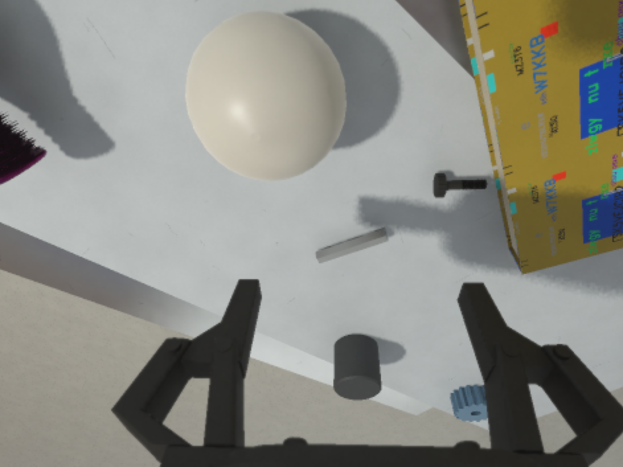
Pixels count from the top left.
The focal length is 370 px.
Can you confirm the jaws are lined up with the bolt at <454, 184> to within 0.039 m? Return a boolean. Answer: False
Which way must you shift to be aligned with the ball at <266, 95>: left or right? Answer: Left
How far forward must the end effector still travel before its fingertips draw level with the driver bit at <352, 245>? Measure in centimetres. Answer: Roughly 6.7 cm
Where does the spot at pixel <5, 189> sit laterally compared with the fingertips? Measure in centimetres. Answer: Left: 18.6 cm
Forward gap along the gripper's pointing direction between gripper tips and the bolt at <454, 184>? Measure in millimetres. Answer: Roughly 65 mm
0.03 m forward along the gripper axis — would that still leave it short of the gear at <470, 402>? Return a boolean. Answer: True
